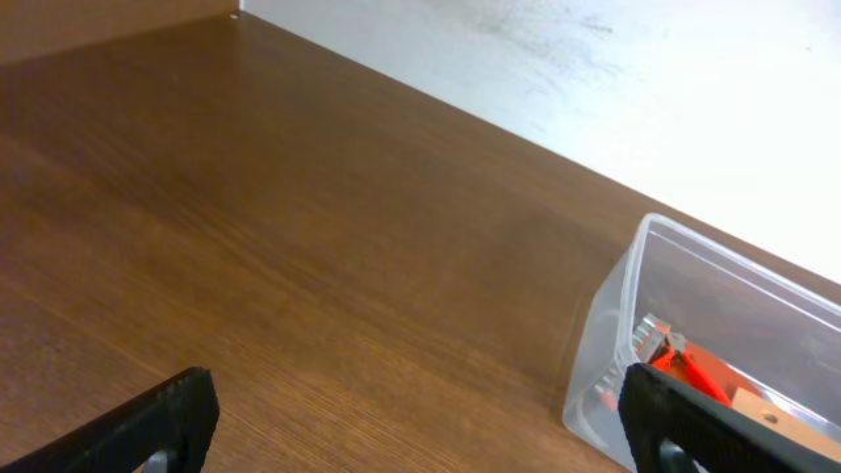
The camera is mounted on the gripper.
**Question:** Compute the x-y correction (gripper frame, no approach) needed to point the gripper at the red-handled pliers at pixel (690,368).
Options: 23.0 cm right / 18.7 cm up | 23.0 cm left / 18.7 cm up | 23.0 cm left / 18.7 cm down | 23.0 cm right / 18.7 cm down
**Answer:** 23.0 cm right / 18.7 cm down

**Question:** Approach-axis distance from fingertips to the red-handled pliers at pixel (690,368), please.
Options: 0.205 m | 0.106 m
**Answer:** 0.205 m

